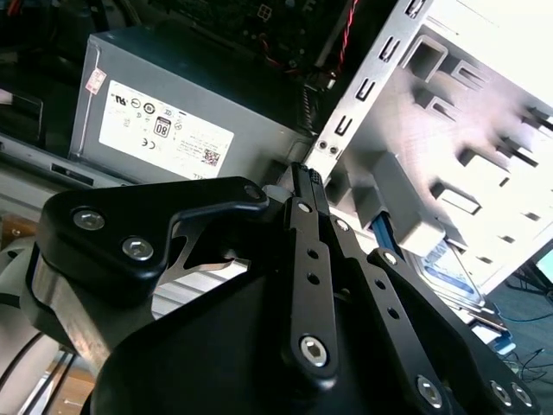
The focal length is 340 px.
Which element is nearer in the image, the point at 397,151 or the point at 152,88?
the point at 152,88

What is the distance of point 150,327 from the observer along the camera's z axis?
6.3 centimetres

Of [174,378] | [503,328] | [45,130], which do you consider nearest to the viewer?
[174,378]

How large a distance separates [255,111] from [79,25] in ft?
0.755

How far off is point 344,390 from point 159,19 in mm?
341

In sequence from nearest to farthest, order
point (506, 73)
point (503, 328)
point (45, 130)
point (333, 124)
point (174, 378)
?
point (174, 378) → point (333, 124) → point (45, 130) → point (503, 328) → point (506, 73)

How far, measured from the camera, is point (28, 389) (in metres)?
0.401

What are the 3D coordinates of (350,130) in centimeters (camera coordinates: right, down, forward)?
(4.2, -4.2, 19.1)

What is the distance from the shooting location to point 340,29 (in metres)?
0.176

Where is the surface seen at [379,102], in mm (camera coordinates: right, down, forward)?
(106, -105, 347)

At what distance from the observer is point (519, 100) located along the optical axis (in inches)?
13.37

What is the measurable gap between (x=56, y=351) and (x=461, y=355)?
491mm

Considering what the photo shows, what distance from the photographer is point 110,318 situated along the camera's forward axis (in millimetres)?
69

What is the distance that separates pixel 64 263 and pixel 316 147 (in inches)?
5.89

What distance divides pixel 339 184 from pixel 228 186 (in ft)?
0.919

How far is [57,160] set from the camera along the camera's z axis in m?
0.214

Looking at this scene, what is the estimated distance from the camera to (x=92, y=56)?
0.189m

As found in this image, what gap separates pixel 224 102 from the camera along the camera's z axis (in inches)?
7.88

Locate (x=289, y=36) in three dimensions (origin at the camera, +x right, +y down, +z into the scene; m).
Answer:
(0.012, -0.150, 0.303)

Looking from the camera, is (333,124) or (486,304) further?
(486,304)

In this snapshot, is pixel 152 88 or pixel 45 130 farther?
pixel 45 130

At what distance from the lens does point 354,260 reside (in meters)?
0.102

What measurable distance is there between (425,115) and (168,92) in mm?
267
